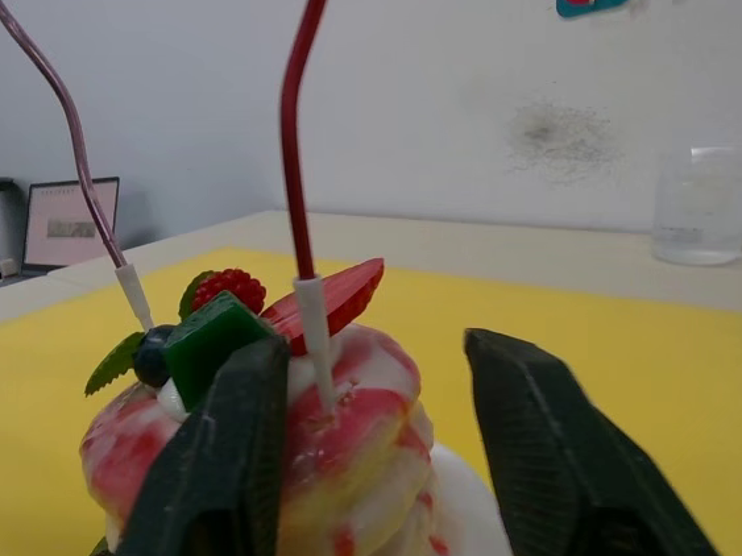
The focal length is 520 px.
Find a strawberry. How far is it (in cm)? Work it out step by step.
Pixel: (233, 279)
Edges: (197, 289), (266, 292)
Apparent size = √((266 - 197)² + (292 - 289)²) = 69 px
Actual size ≈ 1.7 cm
Depth = focal length · actual size / apparent size = 520 · 1.7 / 69 = 12.8 cm
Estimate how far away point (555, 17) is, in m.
0.588
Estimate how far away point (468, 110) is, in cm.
68.8
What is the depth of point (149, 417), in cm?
11.0
